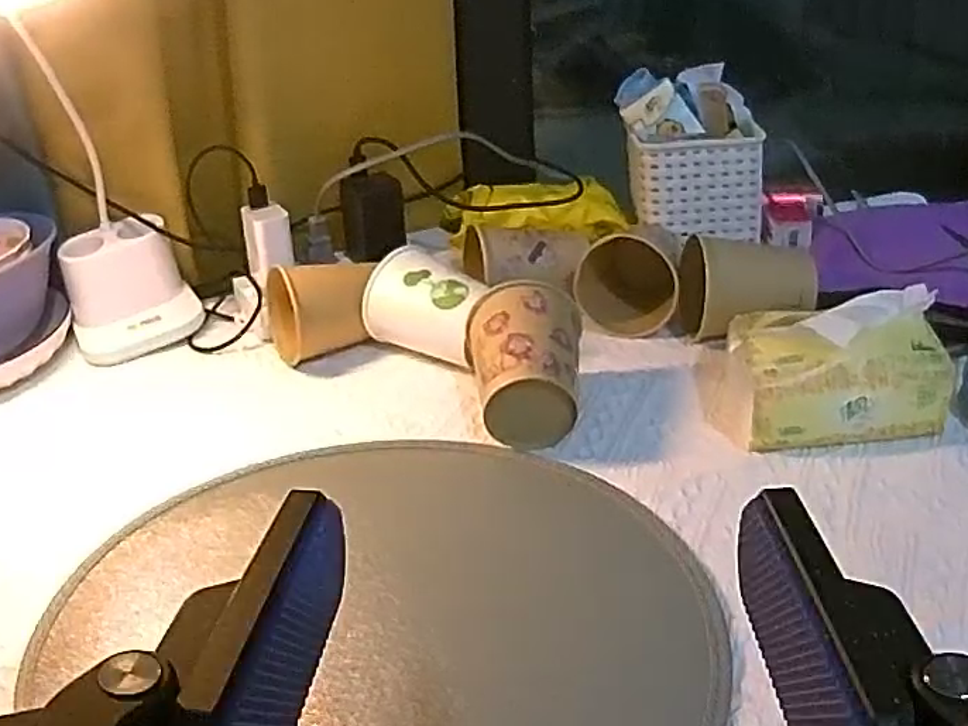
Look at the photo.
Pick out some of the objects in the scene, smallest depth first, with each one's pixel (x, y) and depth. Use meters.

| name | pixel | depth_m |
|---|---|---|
| yellow tissue pack | [872, 366] | 0.447 |
| paper cup | [524, 336] | 0.488 |
| paper cup | [718, 280] | 0.551 |
| paper cup | [412, 300] | 0.559 |
| paper cup | [313, 311] | 0.561 |
| paper cup | [493, 256] | 0.603 |
| paper cup | [625, 283] | 0.623 |
| white plastic basket | [680, 185] | 0.644 |

